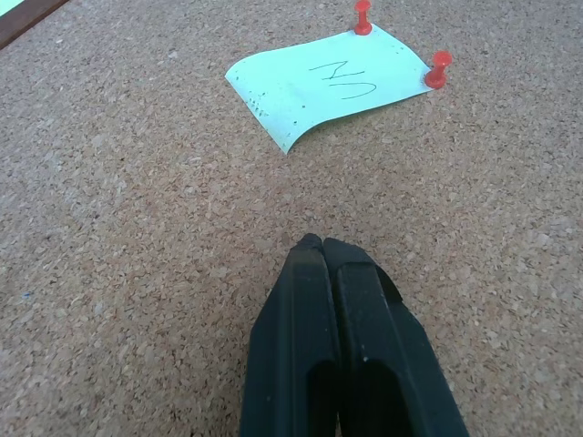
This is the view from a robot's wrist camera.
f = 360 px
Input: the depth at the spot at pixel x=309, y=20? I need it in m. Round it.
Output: 0.17m from the camera.
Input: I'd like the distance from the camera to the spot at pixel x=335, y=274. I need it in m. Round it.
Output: It's about 0.08m away.
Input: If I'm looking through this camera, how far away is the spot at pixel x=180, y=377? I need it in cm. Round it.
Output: It's 9cm away.
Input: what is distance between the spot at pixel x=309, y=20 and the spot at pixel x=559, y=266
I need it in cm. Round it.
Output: roughly 14cm
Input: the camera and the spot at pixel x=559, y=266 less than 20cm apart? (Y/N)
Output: Y
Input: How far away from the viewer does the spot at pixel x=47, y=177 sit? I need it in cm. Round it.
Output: I'd say 13cm.
